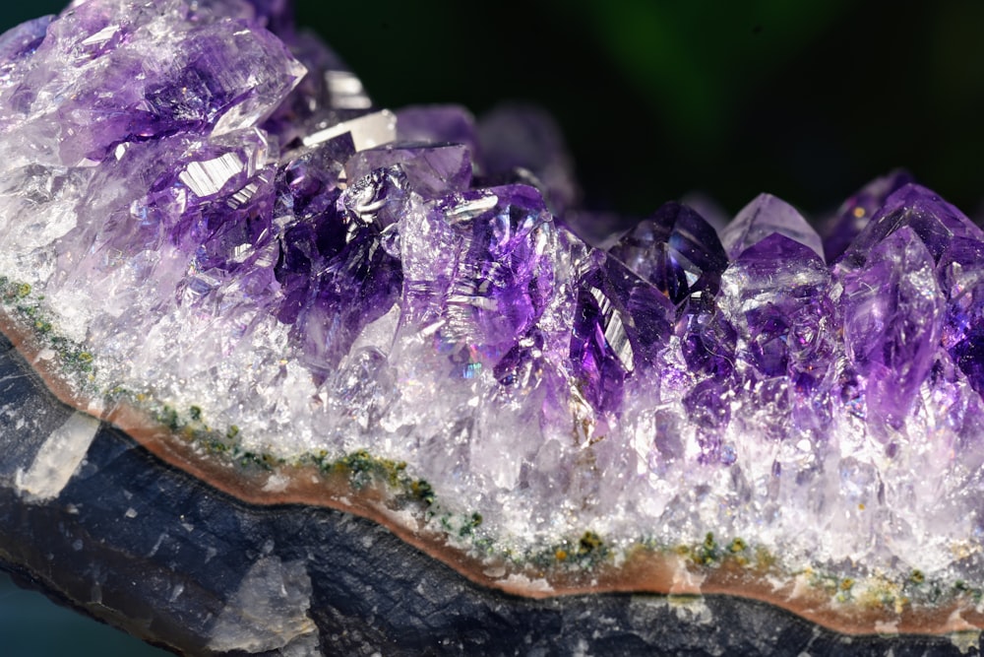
Measured end to end, the purple crystal at column 893, row 321 is approximately 0.7 inches.
The width across the purple crystal at column 893, row 321 works out to 0.3 inches.
